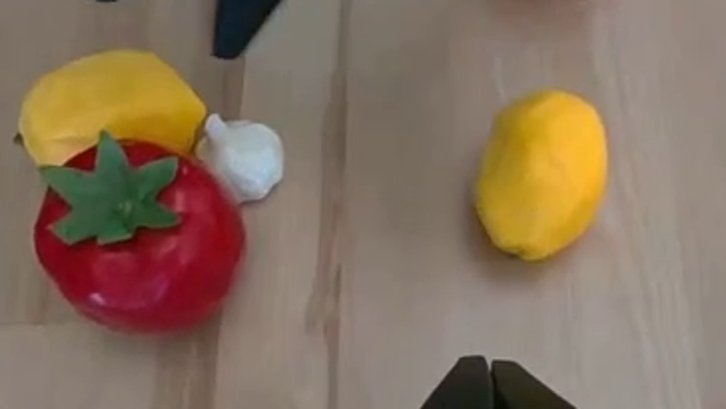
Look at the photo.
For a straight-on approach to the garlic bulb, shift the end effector 0.086 metres left and 0.008 metres up.
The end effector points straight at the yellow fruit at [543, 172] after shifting 0.028 metres right and 0.008 metres up.
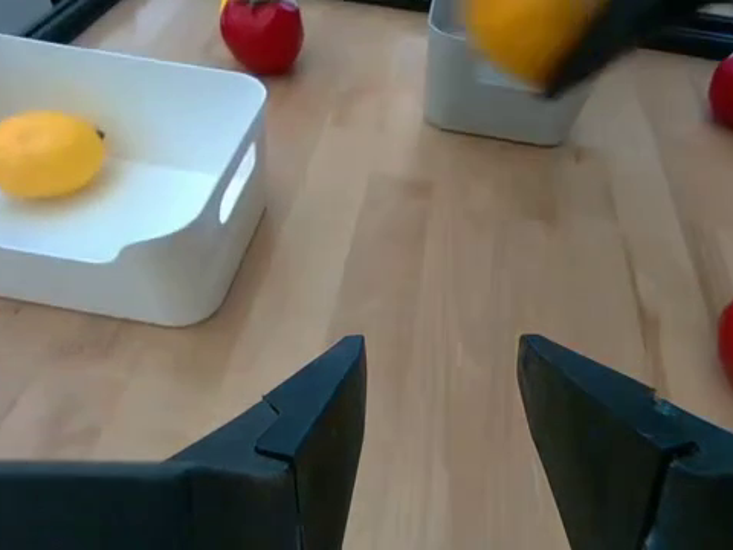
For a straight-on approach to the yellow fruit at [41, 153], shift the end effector 0.223 metres left and 0.026 metres up.
